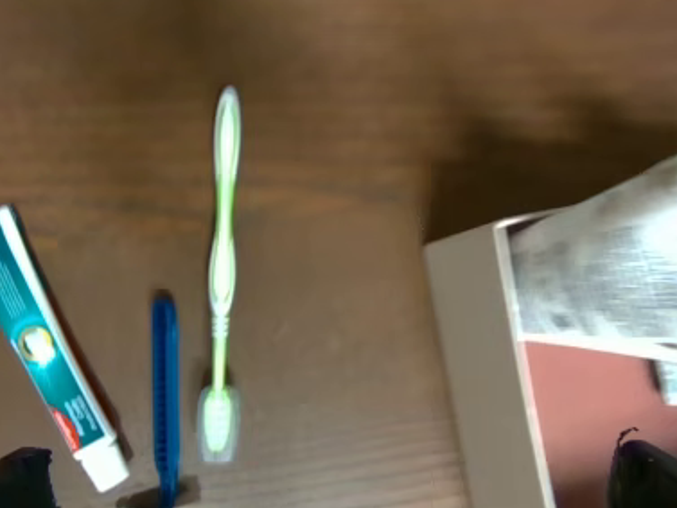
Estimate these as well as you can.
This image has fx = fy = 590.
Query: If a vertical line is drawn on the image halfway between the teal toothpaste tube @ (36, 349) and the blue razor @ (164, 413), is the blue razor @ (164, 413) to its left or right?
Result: Right
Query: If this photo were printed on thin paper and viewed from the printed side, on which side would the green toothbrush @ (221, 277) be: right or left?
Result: Left
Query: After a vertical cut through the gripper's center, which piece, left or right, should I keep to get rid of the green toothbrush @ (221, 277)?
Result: Right
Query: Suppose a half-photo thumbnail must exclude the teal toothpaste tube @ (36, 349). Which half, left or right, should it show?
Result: Right
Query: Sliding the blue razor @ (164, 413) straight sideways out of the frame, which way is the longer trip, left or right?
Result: Right
